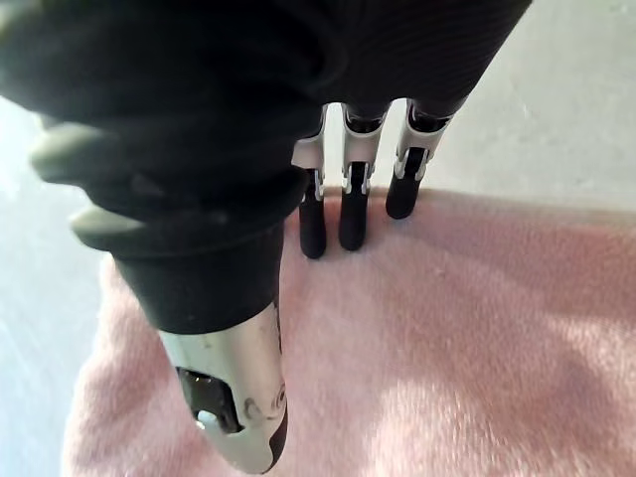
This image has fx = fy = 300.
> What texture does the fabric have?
Soft and fuzzy
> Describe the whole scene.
A robot hand with a black covering and silver fingers with black tips reaches down over a pink, fuzzy cloth. The cloth lies on a smooth, pale grey surface. Bright light falls across the scene, leaving soft shadows on the fabric.
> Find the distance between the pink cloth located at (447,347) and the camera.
Somewhere near 5.6 inches.
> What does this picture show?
A black and silver robot hand is touching a pink, fuzzy cloth on a pale surface.
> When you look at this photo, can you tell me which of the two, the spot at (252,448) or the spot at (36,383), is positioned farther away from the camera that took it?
It's the spot at (36,383).
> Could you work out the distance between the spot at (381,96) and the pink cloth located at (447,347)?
Just about 4.6 inches.
